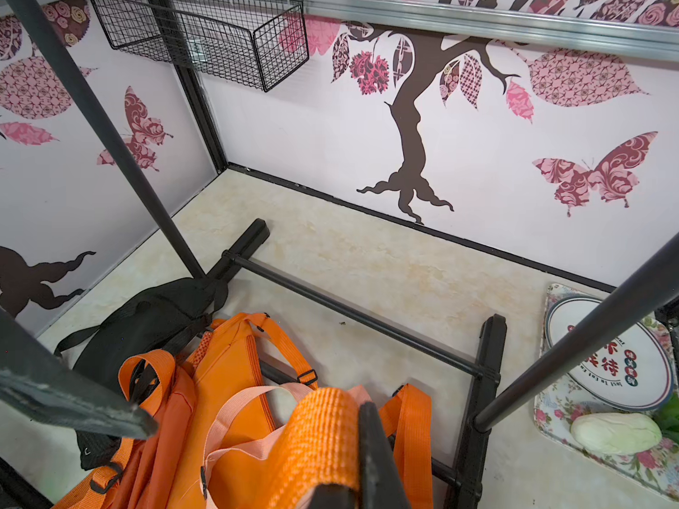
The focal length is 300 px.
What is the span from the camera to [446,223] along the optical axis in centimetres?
75.6

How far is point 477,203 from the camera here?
2.246 feet

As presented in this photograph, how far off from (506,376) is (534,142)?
0.410 m

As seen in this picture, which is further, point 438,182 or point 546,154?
point 438,182

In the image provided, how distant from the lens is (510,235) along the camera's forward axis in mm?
698

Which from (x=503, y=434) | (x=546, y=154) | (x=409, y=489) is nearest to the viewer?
(x=409, y=489)

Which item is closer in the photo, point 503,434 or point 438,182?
point 503,434

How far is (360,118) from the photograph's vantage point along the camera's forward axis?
67.4 centimetres

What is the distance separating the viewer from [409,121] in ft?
2.066

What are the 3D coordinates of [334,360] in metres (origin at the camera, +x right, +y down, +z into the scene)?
(-0.006, 0.183, 0.569)

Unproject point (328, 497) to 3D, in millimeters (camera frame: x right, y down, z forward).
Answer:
(-2, 46, 63)

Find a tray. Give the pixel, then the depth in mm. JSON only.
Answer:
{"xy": [559, 412], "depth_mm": 490}

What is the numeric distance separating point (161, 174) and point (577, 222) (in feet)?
3.264

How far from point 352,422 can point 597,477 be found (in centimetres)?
59.0

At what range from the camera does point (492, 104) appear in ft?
1.767

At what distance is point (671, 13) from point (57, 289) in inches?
45.44

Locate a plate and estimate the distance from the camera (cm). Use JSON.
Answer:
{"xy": [611, 360], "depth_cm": 53.1}

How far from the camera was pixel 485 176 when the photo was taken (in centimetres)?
63.5

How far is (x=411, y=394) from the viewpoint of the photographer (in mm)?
484
